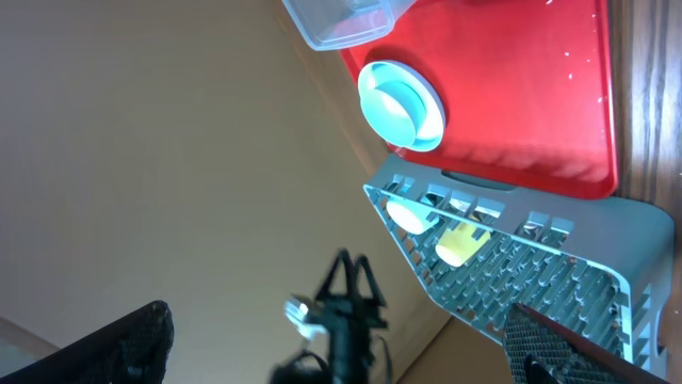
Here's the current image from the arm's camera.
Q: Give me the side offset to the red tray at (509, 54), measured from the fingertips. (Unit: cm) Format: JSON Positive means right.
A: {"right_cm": 19.8}
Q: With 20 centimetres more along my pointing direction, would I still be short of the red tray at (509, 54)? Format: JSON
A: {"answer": true}
